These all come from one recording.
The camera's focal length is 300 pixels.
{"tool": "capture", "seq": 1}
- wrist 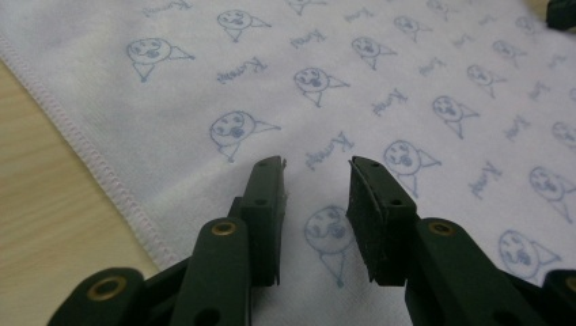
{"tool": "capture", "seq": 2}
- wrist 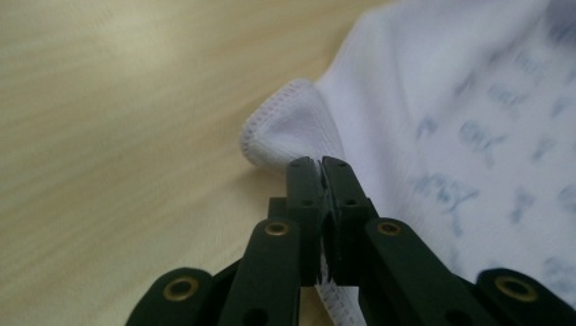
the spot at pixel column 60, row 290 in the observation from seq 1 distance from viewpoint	3.8 in
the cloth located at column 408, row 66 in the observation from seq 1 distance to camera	8.2 in
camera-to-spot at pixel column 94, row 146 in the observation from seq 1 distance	4.1 in
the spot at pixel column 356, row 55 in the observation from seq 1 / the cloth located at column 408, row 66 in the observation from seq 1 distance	1.6 in
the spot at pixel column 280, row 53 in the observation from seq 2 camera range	7.2 in
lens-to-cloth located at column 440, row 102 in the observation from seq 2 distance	6.9 in
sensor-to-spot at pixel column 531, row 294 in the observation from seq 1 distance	2.5 in
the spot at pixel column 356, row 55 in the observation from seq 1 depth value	7.9 in
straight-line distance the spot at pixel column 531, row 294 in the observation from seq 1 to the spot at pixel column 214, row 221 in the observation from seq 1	2.9 in
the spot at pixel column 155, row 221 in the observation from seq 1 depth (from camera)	3.7 in
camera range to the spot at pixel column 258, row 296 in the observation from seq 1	3.6 in
